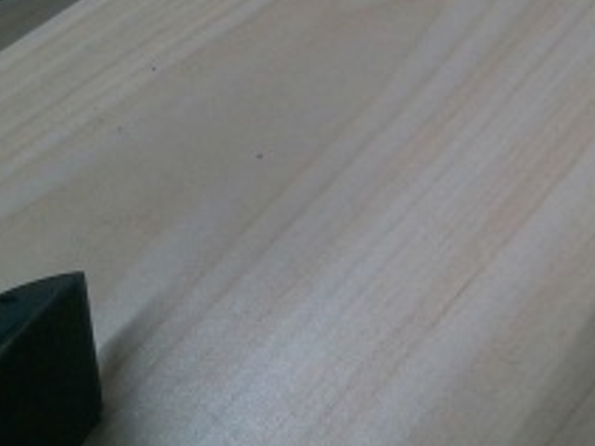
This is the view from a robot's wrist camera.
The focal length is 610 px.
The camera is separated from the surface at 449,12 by nineteen centimetres.
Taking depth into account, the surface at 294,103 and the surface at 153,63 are five centimetres apart.
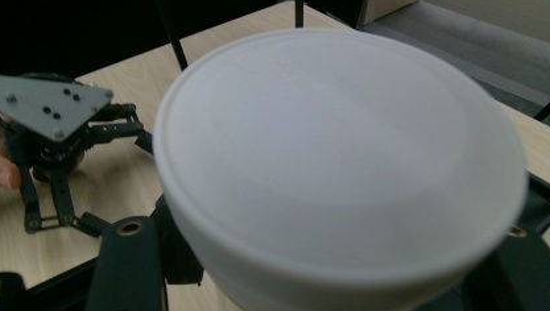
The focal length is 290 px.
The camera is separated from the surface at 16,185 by twenty-four centimetres.
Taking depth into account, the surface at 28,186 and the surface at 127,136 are ten centimetres apart.
